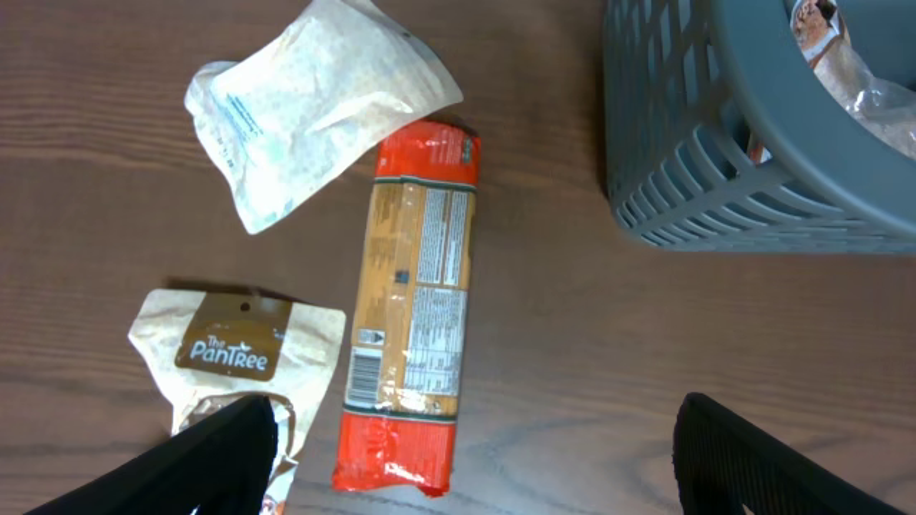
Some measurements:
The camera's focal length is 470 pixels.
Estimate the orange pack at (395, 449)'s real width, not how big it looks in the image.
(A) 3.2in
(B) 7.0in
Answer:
A
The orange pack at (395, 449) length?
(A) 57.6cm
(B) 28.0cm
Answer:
B
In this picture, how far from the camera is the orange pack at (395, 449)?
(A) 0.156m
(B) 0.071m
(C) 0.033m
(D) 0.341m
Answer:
D
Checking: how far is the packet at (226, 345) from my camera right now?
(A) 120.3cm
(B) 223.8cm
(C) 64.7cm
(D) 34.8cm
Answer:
D
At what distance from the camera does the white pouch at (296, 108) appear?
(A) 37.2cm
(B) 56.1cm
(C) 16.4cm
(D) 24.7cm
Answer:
A
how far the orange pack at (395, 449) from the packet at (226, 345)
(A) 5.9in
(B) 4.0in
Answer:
A
